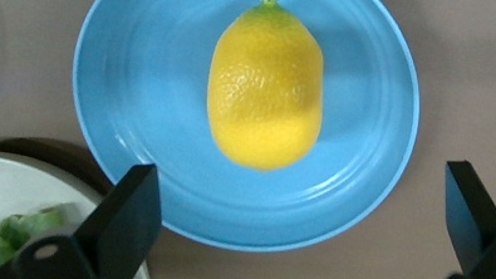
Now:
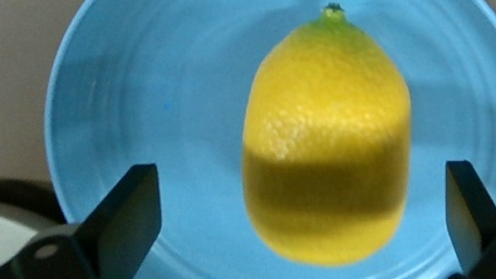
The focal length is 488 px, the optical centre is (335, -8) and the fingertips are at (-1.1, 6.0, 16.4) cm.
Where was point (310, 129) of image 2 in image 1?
[248, 77]
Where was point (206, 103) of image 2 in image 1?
[185, 68]
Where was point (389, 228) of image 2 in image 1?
[308, 145]
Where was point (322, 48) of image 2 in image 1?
[258, 25]
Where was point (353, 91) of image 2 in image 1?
[276, 52]
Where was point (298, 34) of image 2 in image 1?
[244, 16]
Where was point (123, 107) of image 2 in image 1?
[128, 71]
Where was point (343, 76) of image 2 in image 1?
[270, 43]
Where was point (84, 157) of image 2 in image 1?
[102, 108]
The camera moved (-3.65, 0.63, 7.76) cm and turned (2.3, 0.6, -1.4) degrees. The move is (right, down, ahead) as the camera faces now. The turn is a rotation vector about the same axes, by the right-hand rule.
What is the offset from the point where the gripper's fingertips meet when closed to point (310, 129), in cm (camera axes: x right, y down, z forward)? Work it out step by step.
In image 1: (248, 77)
Lens distortion: small
With the camera's turn undone = (248, 77) rotated by (-2.3, -0.6, 1.4) degrees = (240, 95)
Shift in x = 240 − 310 = -70 px
Pixels from centre = 240 − 335 = -95 px
Depth = (focal length × move right − pixels from centre × move ahead) ÷ shift = (488 × (-3.65) − (-95) × 7.76) ÷ (-70) = (-1781.2 − (-737.2)) ÷ (-70) = -1044 ÷ (-70) = 14.9 cm
Right of the camera = (x − centre x) × depth ÷ focal length = (310 − 335) × 14.9 ÷ 488 = -0.8 cm
Down from the camera = (y − centre y) × depth ÷ focal length = (129 − (-8)) × 14.9 ÷ 488 = 4.2 cm
Offset = (right, down, depth) − fingertips = (-0.8, 4.2, 14.9) − (-1.1, 6.0, 16.4) = (0.3, -1.8, -1.5) cm
Would the fingertips close on that exact spot? no
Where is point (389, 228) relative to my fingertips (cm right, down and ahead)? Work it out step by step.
In image 1: (308, 145)
Lens distortion: small
With the camera's turn undone = (308, 145) rotated by (-2.3, -0.6, 1.4) degrees = (298, 166)
Shift in x = 298 − 389 = -91 px
Pixels from centre = 298 − 335 = -37 px
Depth = (focal length × move right − pixels from centre × move ahead) ÷ shift = (488 × (-3.65) − (-37) × 7.76) ÷ (-91) = (-1781.2 − (-287.12)) ÷ (-91) = -1494.08 ÷ (-91) = 16.4 cm
Right of the camera = (x − centre x) × depth ÷ focal length = (389 − 335) × 16.4 ÷ 488 = 1.8 cm
Down from the camera = (y − centre y) × depth ÷ focal length = (228 − (-8)) × 16.4 ÷ 488 = 7.9 cm
Offset = (right, down, depth) − fingertips = (1.8, 7.9, 16.4) − (-1.1, 6.0, 16.4) = (2.9, 1.9, 0.0) cm
Would the fingertips close on that exact spot? no
